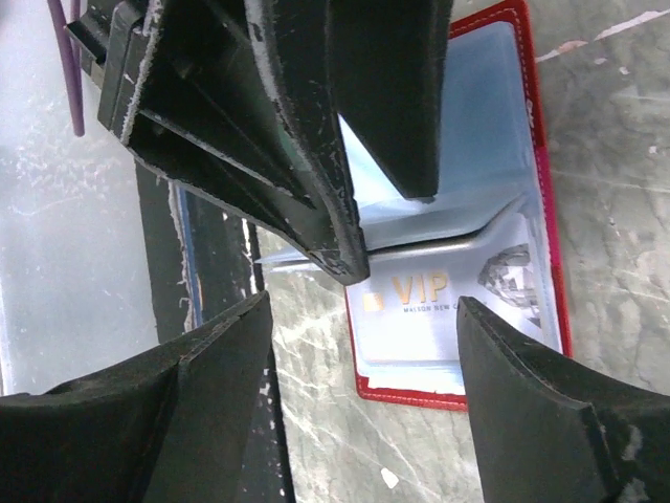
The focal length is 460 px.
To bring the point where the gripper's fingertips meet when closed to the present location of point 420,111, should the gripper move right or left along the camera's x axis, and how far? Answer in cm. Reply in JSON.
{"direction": "right", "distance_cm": 1.9}

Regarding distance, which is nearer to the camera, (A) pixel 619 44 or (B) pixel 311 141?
(B) pixel 311 141

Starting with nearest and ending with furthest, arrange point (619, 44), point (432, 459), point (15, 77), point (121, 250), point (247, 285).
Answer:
point (619, 44) → point (432, 459) → point (247, 285) → point (121, 250) → point (15, 77)

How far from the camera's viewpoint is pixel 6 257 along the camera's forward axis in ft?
1.925

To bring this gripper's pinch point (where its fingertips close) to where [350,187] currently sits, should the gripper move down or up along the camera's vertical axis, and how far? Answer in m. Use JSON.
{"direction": "up", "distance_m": 0.035}

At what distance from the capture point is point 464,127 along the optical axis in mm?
174

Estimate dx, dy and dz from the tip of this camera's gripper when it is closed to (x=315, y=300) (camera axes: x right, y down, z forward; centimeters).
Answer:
(-1.9, 0.8, 9.9)

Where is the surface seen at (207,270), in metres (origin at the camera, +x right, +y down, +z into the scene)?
(-0.084, 0.013, 0.312)

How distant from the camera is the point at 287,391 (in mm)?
268

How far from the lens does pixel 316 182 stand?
0.380 ft

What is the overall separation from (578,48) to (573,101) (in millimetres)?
18

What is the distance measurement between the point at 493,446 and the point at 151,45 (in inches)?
4.43

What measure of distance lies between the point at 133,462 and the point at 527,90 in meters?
0.166

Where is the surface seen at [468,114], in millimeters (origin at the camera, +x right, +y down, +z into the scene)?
(52, -53, 172)

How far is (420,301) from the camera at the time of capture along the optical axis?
19.2cm

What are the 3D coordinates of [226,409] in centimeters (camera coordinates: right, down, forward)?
(-2.5, 3.7, 11.1)

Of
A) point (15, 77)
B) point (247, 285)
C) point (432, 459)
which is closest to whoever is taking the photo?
point (432, 459)

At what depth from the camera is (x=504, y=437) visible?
9.0 centimetres

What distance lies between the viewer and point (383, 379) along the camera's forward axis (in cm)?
21.4

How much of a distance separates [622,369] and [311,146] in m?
0.133

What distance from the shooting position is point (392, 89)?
0.149 m

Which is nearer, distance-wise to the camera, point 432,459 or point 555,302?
point 555,302

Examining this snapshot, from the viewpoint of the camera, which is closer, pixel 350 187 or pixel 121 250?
pixel 350 187

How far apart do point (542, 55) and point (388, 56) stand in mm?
65

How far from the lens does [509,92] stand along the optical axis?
16.1 cm

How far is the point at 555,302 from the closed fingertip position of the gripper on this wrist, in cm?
7.3

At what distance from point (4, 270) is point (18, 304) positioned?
5.8 cm
